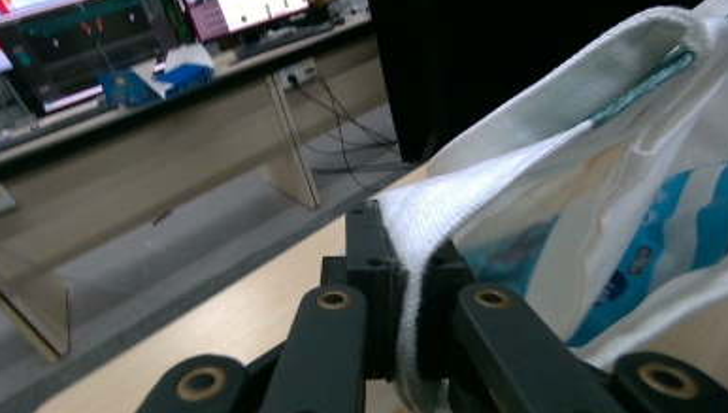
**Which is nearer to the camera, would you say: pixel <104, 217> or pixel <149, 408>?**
pixel <149, 408>

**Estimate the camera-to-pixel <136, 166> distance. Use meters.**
1.53

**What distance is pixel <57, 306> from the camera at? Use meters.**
1.74

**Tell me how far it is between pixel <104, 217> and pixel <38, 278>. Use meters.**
0.38

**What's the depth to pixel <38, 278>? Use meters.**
1.57

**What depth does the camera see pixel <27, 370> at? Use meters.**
1.56

